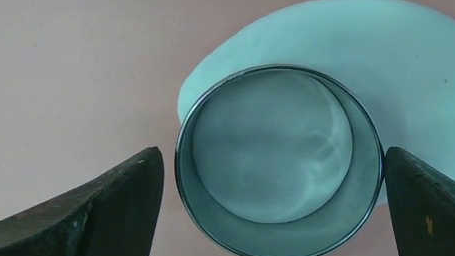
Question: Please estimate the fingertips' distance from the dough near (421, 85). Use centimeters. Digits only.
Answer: 6.8

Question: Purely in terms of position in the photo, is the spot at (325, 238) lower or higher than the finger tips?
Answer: lower

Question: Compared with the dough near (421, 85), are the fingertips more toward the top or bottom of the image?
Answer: bottom

